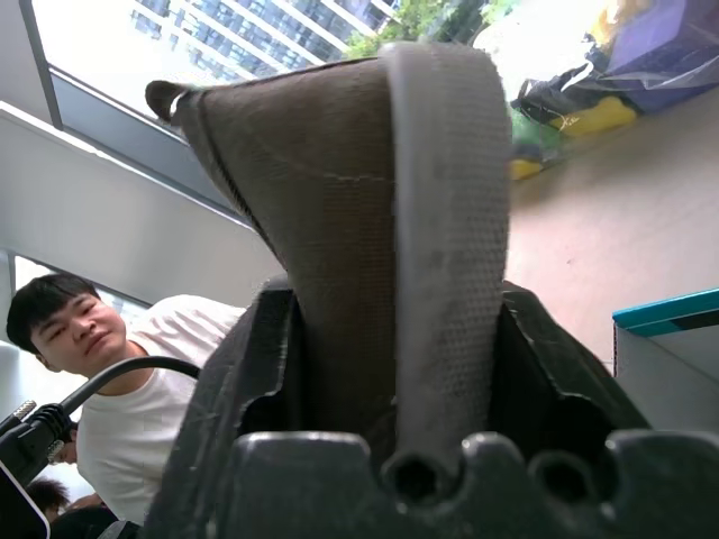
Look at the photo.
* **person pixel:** (x=135, y=432)
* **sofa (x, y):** Not in view.
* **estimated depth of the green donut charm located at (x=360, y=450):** Green donut charm not visible.
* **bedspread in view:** No.
